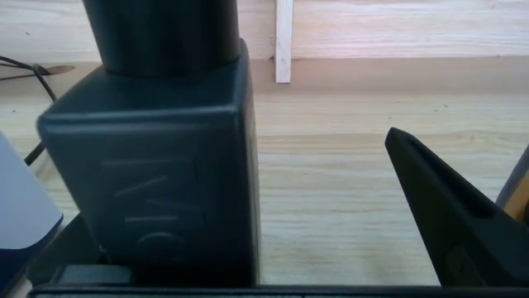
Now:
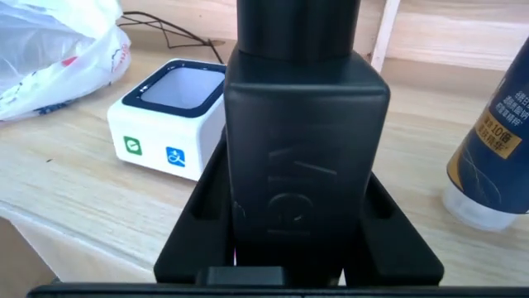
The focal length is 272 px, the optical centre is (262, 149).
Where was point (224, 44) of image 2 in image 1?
[73, 69]
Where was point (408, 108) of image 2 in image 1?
[338, 125]
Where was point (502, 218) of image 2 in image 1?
out of view
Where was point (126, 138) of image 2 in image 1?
out of view
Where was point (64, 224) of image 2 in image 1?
out of view
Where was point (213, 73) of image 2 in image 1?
out of view
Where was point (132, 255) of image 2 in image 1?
out of view
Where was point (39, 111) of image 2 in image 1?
out of view
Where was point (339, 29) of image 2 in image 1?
on the gripper
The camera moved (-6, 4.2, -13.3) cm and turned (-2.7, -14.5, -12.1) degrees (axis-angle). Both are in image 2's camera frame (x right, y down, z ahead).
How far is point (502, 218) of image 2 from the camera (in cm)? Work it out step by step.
Same point in image 1: out of view, so can't triangulate
Depth ≈ 17.5 cm
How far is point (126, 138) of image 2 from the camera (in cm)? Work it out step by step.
Same point in image 1: out of view, so can't triangulate
Depth ≈ 23.7 cm
